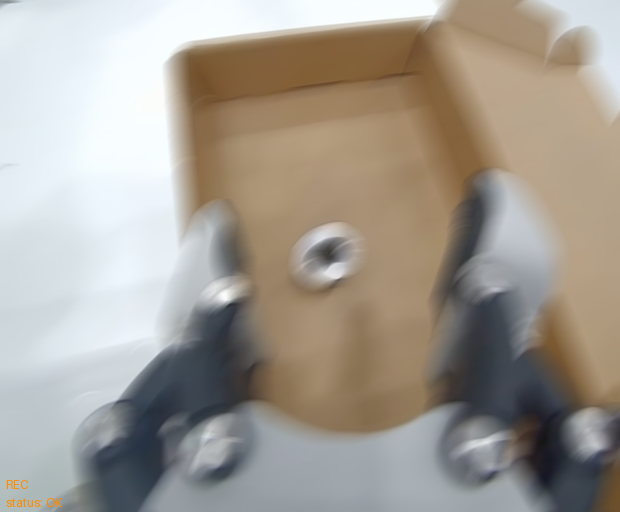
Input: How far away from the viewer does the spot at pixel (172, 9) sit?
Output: Roughly 14.3 inches.
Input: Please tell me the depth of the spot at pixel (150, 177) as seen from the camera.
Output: About 12.5 inches from the camera.
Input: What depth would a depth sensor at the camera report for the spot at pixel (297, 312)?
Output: 11.2 inches or so.
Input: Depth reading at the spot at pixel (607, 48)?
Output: Looks like 43.9 inches.
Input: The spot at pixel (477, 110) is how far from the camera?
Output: I'd estimate 9.9 inches.
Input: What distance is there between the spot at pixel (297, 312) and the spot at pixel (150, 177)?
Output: Best guess: 6.7 inches.
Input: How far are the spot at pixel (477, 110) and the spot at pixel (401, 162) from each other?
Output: Roughly 3.2 inches in a straight line.
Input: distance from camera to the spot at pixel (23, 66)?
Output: Around 13.6 inches.
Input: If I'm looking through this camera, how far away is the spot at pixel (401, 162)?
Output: The depth is 12.2 inches.
